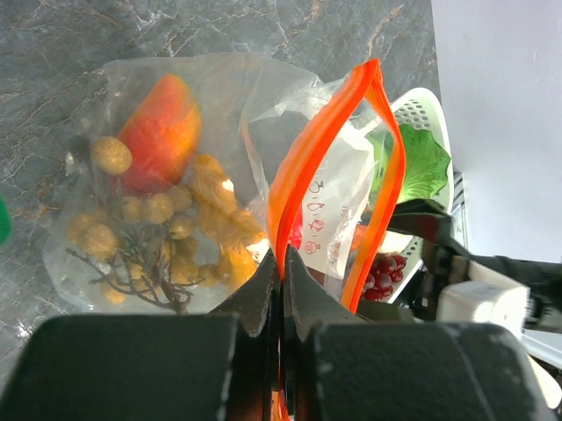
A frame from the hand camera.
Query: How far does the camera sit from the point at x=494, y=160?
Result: 66.1 centimeters
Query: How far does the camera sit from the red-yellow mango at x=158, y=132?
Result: 28.4 centimeters
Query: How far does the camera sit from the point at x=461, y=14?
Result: 56.2 centimeters
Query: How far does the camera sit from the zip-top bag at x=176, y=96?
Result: 30.5 centimeters
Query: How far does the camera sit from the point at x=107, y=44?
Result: 27.8 centimeters
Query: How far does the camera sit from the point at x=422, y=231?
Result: 26.9 centimeters
